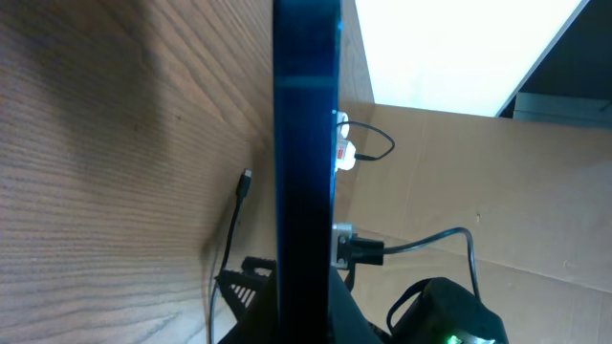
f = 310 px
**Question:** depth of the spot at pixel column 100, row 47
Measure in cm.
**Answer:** 17 cm

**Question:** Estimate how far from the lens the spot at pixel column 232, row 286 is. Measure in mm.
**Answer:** 271 mm

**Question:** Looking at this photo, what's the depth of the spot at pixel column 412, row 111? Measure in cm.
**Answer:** 101 cm

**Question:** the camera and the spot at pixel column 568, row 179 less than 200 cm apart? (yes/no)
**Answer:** Yes

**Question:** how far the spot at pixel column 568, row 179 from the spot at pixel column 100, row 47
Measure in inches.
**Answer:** 42 in

